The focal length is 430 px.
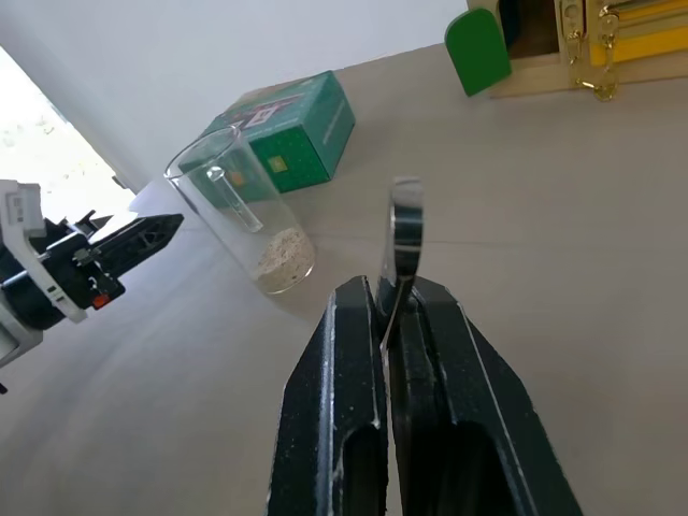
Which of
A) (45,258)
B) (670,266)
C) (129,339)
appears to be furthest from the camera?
(129,339)

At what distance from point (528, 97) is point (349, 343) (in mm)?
423

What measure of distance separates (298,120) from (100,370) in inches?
12.11

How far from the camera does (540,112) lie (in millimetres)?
383

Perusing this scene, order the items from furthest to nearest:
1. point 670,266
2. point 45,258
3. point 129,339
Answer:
1. point 129,339
2. point 45,258
3. point 670,266

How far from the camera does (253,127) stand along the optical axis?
0.480 metres

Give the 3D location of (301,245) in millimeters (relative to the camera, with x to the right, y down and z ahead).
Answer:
(-31, -11, 361)

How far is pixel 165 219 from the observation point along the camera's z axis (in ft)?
1.241

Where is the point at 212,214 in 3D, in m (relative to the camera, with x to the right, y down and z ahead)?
(-0.095, -0.033, 0.321)

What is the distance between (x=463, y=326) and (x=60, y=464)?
386mm

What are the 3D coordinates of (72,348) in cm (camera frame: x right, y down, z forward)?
(-28.5, 9.7, 45.4)

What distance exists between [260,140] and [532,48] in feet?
0.906

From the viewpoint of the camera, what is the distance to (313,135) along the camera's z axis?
1.422 ft

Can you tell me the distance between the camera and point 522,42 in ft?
1.289

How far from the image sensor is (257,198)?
0.326 m

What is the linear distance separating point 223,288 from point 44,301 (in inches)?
5.61

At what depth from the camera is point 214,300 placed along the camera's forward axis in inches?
15.70

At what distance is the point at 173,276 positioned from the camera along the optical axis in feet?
1.527

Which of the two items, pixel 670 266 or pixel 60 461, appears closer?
pixel 670 266

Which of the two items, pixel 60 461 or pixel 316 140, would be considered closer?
pixel 60 461

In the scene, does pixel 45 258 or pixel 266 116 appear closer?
pixel 45 258

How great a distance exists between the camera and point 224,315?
376mm

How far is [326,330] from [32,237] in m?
0.372
